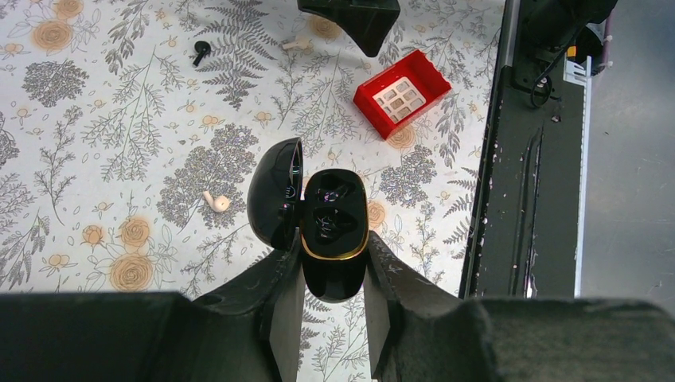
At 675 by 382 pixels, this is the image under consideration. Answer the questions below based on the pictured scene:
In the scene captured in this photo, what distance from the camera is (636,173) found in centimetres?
45.0

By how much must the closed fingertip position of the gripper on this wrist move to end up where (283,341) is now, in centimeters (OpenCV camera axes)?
(-1.1, 1.7, -6.6)

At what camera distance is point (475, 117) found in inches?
17.28

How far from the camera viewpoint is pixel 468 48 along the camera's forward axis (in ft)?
1.527

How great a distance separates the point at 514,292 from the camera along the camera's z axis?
387mm

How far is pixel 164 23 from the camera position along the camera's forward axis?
0.408 m

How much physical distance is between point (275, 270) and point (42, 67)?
446 millimetres

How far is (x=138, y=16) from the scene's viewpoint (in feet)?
1.329

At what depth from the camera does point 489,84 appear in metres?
0.455

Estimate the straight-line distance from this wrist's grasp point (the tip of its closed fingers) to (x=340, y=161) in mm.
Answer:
254

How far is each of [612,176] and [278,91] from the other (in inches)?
17.43

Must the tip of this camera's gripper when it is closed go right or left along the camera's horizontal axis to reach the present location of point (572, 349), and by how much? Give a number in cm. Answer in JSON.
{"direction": "right", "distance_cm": 2.3}

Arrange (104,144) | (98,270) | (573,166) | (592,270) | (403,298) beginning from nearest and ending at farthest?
(403,298) < (98,270) < (104,144) < (592,270) < (573,166)

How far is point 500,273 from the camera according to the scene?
390 mm

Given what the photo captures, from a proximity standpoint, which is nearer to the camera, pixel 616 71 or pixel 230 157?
pixel 230 157

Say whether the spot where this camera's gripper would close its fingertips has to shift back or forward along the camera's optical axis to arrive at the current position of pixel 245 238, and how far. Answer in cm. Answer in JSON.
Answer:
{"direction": "forward", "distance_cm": 21.0}

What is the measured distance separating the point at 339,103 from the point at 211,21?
18.9 cm

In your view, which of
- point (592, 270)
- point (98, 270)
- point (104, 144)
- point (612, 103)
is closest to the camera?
point (98, 270)

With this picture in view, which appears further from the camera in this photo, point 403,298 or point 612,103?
point 612,103

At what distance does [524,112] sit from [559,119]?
4.8cm

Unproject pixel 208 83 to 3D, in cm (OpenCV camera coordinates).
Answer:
(-15.2, -13.0, 39.7)

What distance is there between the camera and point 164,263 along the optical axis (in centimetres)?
34.2

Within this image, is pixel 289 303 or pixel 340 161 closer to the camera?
pixel 289 303

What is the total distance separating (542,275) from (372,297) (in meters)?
0.382

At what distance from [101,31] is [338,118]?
294 mm

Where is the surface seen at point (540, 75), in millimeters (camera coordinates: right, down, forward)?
(273, -163, 461)

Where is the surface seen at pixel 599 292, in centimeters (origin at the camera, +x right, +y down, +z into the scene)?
(30.8, 11.6, 40.0)
